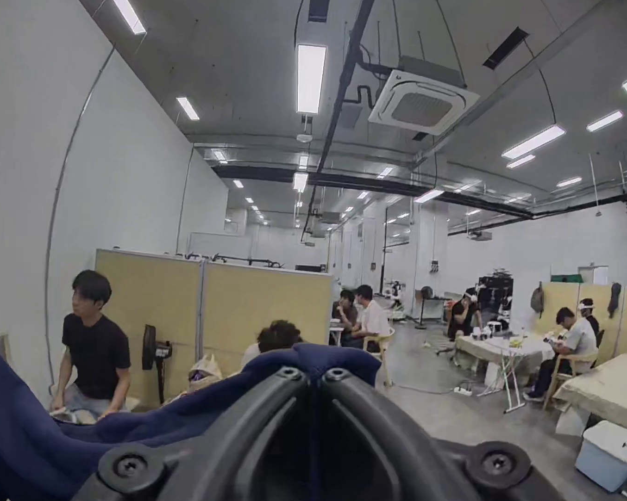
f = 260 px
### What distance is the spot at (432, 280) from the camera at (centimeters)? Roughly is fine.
718 centimeters

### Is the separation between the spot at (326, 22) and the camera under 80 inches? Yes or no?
no

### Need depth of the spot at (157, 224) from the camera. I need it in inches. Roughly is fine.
113 inches

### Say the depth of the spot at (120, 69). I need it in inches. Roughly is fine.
61 inches

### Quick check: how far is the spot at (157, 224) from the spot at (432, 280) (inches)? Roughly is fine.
275 inches

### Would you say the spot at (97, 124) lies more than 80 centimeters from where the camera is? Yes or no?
yes

